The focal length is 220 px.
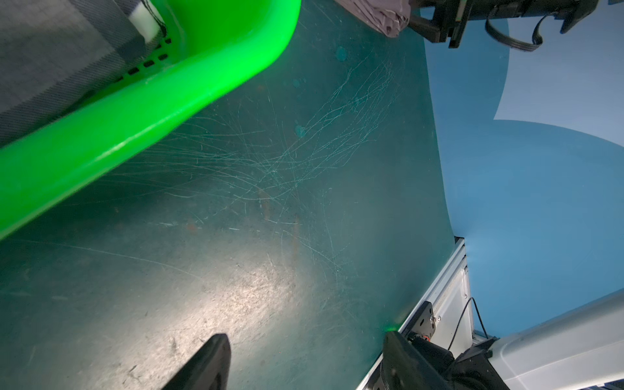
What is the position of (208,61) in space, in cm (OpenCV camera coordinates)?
(-4.3, -5.5, 9.3)

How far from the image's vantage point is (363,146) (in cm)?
29.0

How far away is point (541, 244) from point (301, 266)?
50.1 centimetres

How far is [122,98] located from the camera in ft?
0.258

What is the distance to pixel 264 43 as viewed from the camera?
0.107 m

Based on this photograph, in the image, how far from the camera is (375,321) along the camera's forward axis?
32.3 centimetres

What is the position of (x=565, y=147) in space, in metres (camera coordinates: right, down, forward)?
(0.409, -0.080, 0.347)

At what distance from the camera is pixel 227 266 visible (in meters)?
0.189

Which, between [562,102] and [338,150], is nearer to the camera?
[338,150]

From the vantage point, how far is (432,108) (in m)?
0.402

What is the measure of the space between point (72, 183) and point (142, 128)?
0.026m

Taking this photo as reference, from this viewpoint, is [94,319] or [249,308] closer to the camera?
[94,319]

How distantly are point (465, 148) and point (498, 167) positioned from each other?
65 mm

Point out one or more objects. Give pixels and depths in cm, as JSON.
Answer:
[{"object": "basket", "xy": [135, 111], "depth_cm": 7.9}, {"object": "grey cloth", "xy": [50, 61], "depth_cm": 11.0}]

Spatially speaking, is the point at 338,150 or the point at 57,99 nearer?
the point at 57,99

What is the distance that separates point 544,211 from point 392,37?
0.402 meters

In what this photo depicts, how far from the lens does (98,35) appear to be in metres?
0.119

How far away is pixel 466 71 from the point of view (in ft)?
1.228
